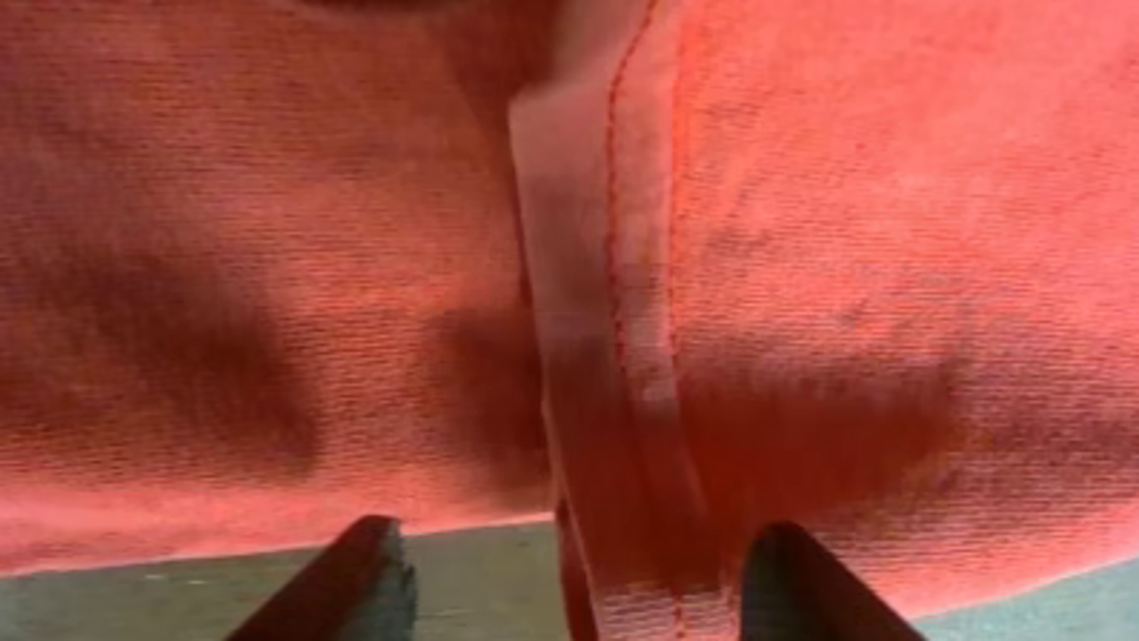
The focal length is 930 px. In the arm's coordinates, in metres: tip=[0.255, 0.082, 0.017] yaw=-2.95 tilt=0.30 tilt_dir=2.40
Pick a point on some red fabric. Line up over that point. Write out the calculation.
Red fabric: at (920, 32)
Going straight down, the gripper lands at: (567, 552)
Gap right in the picture ≈ 0.034 m
Gap up in the picture ≈ 0.048 m
Picture right, in the arm's axes = (cos(yaw), sin(yaw)) = (cos(-2.95), sin(-2.95)) = (-0.982, -0.190)
Picture up, in the arm's axes = (-sin(yaw), cos(yaw)) = (0.190, -0.982)
Move = gap right · picture right + gap up · picture up = 0.034 · (-0.982, -0.190) + 0.048 · (0.190, -0.982) = (-0.024, -0.054) m
Target = tip + move = (0.255, 0.082) + (-0.024, -0.054) = (0.231, 0.028) m
Length of the move = √((-0.024)² + (-0.054)²) = 0.059 m
Lined up already (within 0.02 m)? 0.059 ≥ 0.02, so no
